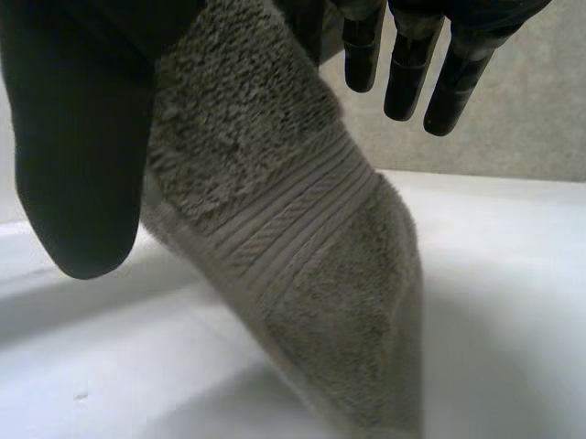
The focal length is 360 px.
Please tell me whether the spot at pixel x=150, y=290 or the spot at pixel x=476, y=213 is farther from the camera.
spot at pixel x=476, y=213

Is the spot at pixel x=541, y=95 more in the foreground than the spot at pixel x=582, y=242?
Nope.

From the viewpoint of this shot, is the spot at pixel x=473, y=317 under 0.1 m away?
Nope.

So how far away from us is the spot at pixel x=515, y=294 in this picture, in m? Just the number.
0.249

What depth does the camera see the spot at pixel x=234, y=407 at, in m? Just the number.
0.188

